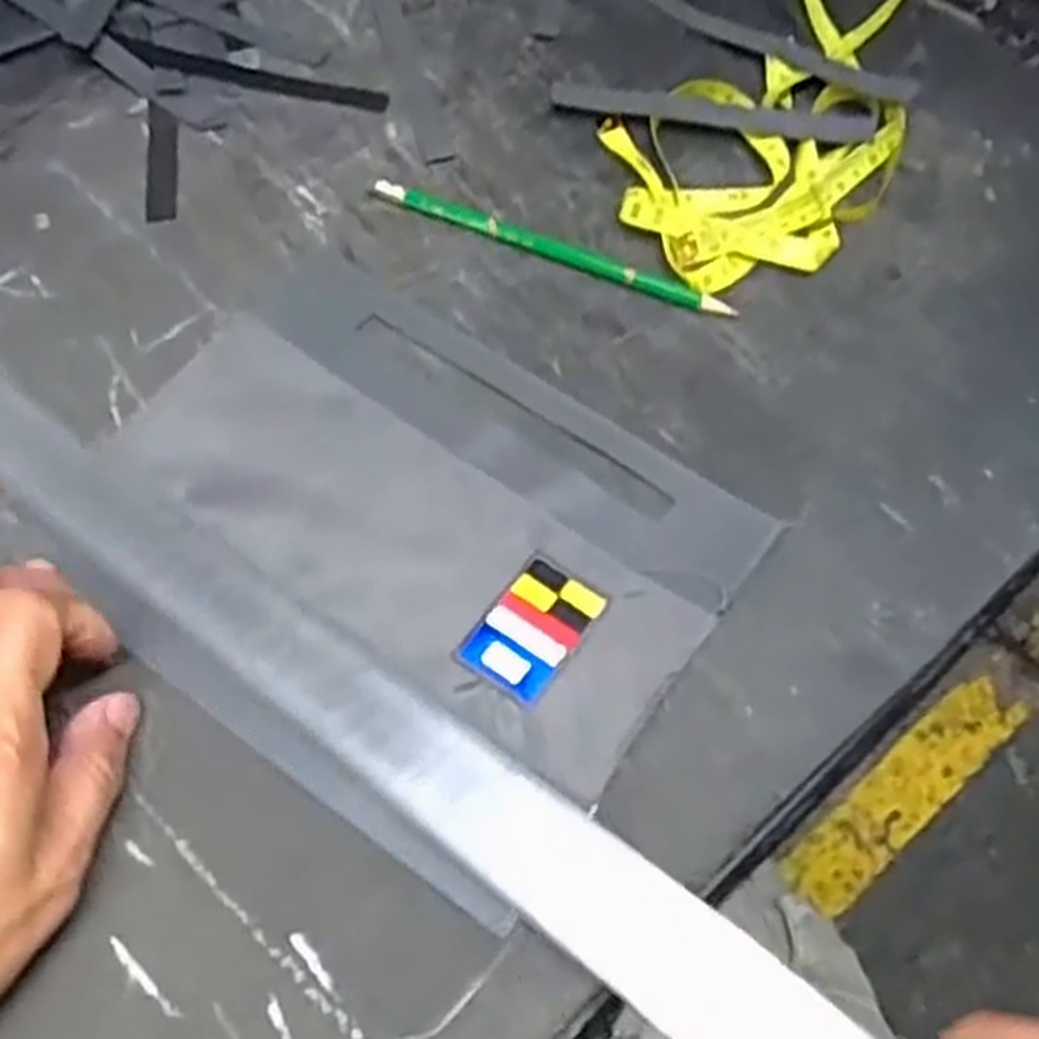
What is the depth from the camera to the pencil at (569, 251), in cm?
46.2
